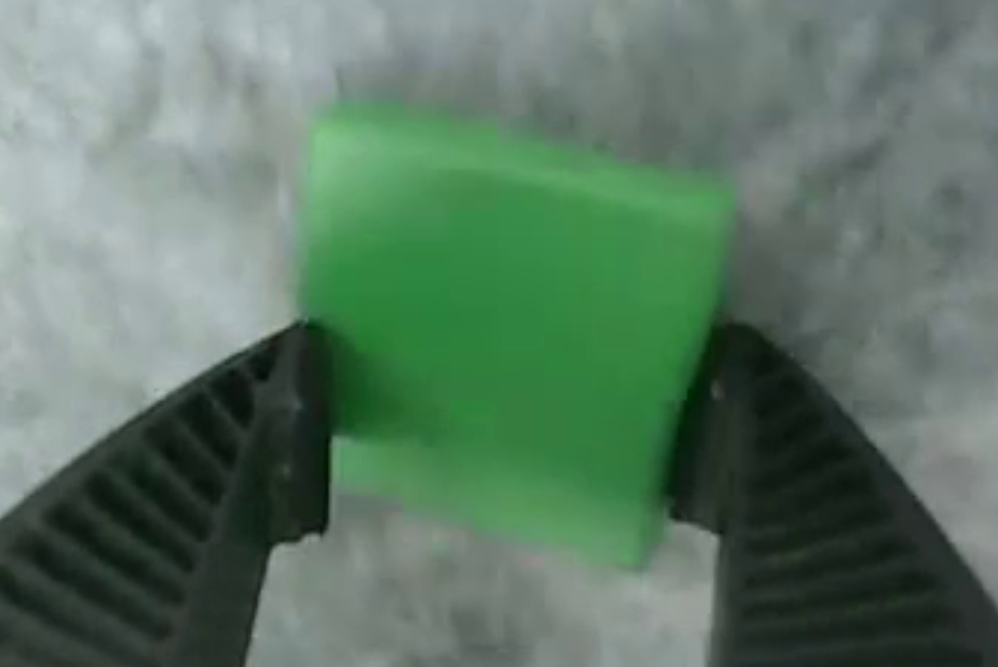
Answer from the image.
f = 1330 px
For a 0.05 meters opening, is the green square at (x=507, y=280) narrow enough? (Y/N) Y
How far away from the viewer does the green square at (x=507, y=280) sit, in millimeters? 110 millimeters
